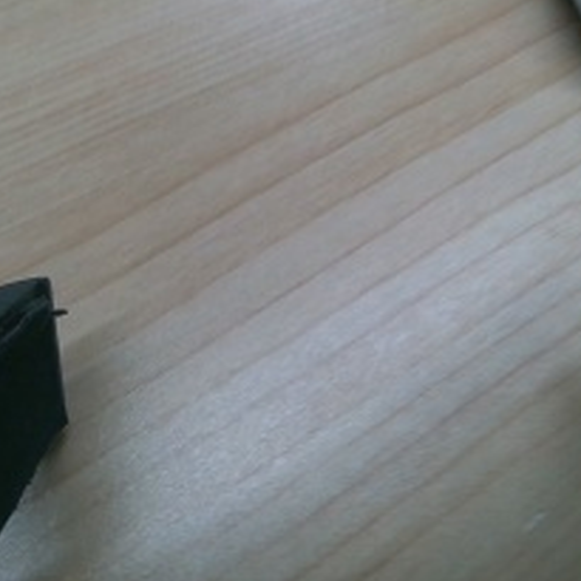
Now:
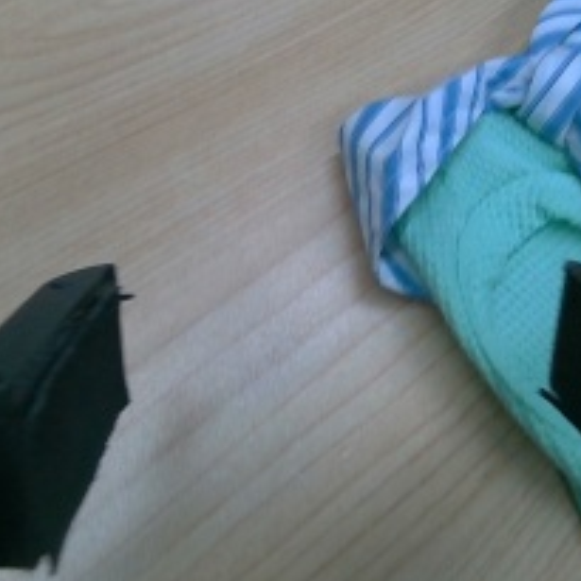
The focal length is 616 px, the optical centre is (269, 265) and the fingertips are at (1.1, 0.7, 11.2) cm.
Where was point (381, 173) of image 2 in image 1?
out of view
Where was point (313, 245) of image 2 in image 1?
[496, 26]
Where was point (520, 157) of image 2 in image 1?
out of view
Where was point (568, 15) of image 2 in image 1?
out of view
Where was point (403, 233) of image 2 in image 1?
out of view
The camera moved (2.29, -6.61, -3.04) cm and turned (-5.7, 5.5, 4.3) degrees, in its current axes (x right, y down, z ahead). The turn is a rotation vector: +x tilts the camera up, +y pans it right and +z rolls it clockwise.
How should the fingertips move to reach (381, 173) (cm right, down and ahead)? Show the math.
Match in image 1: out of view, so can't triangulate
Depth ≈ 15.0 cm
Right of the camera = (x - centre x) · depth / focal length = (381 - 269) · 15.0 / 616 = 2.7 cm
Down from the camera = (y - centre y) · depth / focal length = (173 - 265) · 15.0 / 616 = -2.2 cm
Offset = (right, down, depth) - fingertips = (2.7, -2.2, 15.0) - (1.1, 0.7, 11.2) = (1.6, -2.9, 3.8) cm
Between the fingers? no
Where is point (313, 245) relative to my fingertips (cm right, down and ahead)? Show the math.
Match in image 1: (496, 26)
Lens distortion: small
Without the rotation = (496, 26) rotated by (5.7, -5.5, -4.3) degrees = (419, -54)
Shift in y = -54 - 245 = -299 px
Pixels from centre = -54 - 265 = -319 px
Depth = (focal length · move down - pixels from centre · move ahead) / shift = (616 · (-6.61) - (-319) · (-3.04)) / (-299) = (-4071.76 - 969.76) / (-299) = -5041.52 / (-299) = 16.9 cm
Right of the camera = (x - centre x) · depth / focal length = (313 - 269) · 16.9 / 616 = 1.2 cm
Down from the camera = (y - centre y) · depth / focal length = (245 - 265) · 16.9 / 616 = -0.5 cm
Offset = (right, down, depth) - fingertips = (1.2, -0.5, 16.9) - (1.1, 0.7, 11.2) = (0.1, -1.2, 5.7) cm
Between the fingers? no
